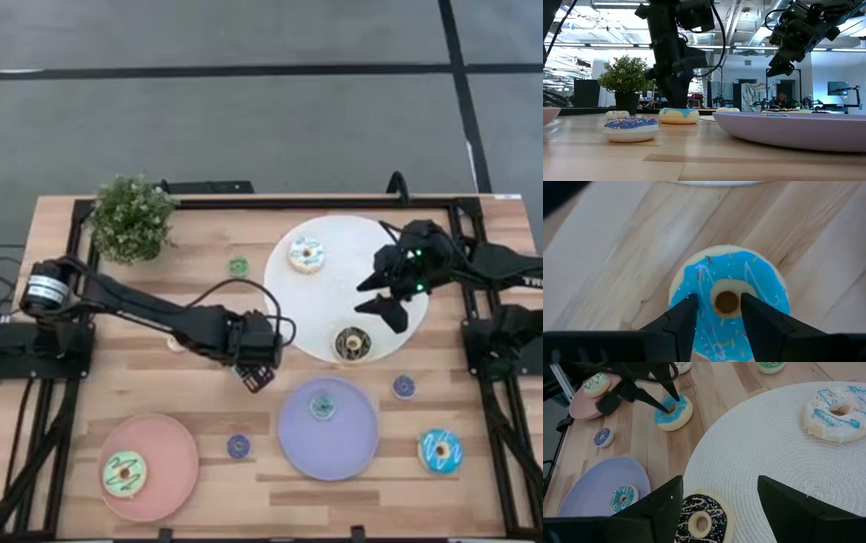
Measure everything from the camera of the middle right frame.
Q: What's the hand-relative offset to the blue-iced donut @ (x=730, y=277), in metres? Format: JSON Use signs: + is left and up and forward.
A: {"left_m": -0.005, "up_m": 0.018, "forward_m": -0.003}
